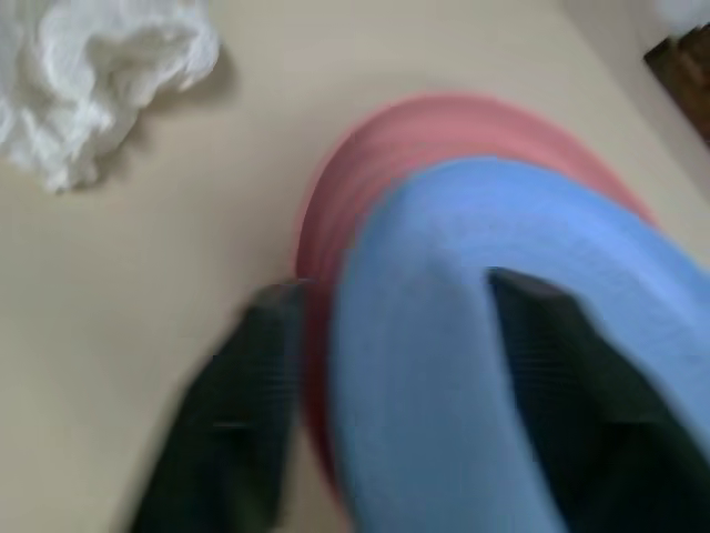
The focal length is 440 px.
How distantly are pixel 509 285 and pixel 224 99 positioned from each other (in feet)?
0.390

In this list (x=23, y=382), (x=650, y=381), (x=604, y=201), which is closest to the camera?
(x=650, y=381)

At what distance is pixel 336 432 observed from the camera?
0.112 meters

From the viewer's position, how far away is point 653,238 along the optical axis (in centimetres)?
20.7

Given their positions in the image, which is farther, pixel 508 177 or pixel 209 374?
pixel 508 177

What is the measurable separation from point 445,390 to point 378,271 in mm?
42

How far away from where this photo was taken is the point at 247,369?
2.73 inches

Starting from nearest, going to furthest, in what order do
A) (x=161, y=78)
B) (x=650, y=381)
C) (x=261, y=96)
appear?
(x=650, y=381) < (x=161, y=78) < (x=261, y=96)

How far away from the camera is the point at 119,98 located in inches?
4.77

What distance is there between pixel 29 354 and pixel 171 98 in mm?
89

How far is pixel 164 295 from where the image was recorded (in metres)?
0.122

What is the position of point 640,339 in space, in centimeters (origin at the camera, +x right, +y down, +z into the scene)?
(12.7, 3.2, 19.2)

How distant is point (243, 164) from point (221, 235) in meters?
0.028

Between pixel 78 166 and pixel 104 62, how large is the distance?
0.098ft

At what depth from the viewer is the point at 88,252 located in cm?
11.8

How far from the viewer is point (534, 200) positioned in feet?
0.611

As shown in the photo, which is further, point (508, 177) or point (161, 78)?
point (508, 177)

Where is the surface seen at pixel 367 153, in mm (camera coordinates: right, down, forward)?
(6, -43, 168)

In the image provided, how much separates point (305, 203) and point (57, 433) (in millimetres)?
93

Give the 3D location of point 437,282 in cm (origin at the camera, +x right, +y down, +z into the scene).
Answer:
(3.0, 0.5, 15.3)

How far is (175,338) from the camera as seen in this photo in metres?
0.119

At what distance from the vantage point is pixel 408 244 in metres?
0.152
